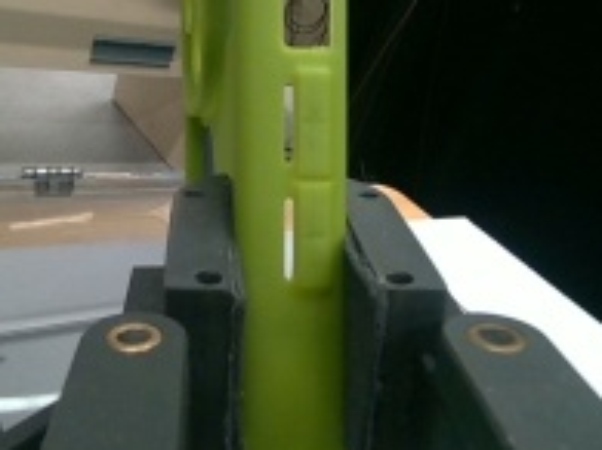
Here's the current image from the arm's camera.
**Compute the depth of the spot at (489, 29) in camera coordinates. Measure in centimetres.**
156.1

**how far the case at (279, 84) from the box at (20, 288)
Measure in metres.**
0.308

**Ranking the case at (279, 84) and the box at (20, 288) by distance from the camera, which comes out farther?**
box

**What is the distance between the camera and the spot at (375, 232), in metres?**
0.092

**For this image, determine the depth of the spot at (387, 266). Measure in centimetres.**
8.3

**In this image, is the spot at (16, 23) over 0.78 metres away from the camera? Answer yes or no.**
yes

